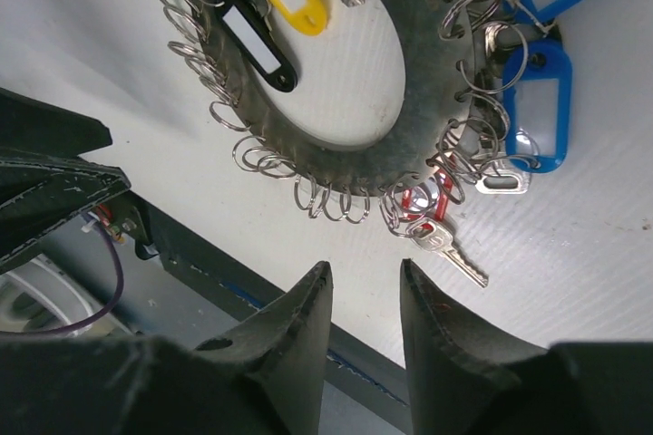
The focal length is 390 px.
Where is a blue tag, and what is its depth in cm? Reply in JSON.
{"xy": [537, 135], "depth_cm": 14.2}
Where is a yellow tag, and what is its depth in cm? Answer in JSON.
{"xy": [313, 24], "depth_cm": 15.7}
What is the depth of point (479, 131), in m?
0.153
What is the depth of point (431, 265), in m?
0.217
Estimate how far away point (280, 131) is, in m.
0.204
